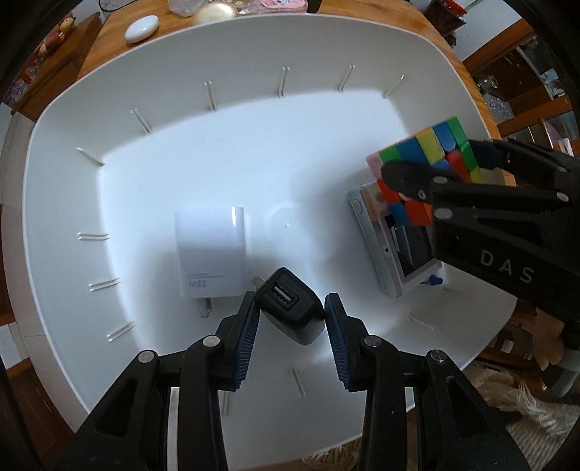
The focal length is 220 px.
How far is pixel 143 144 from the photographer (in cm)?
14.1

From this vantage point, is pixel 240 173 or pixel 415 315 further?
pixel 415 315

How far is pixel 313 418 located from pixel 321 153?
0.189 m

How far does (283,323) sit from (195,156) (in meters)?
0.134

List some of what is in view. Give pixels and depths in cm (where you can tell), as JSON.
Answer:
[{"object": "black USB charger", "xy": [290, 308], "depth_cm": 10.0}, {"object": "white bin", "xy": [65, 120]}, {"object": "cube", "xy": [424, 159], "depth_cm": 9.4}, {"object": "white charger block", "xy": [210, 250], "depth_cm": 12.8}]

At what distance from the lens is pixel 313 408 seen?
0.369 feet

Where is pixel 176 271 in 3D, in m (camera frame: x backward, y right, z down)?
(-0.146, -0.083, 0.021)

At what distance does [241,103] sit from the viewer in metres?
0.154

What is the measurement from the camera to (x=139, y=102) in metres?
0.106

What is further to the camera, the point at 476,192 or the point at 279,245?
the point at 279,245

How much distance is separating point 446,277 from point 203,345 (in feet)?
0.728

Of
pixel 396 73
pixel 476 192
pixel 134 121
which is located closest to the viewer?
pixel 476 192

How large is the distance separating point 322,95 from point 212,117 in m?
0.098

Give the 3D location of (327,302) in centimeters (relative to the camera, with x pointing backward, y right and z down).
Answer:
(-10.9, 1.9, 3.1)

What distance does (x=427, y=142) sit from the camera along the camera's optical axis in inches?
3.59

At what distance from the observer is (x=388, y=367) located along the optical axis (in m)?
0.060

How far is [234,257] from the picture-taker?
131 millimetres

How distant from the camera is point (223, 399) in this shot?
0.136m
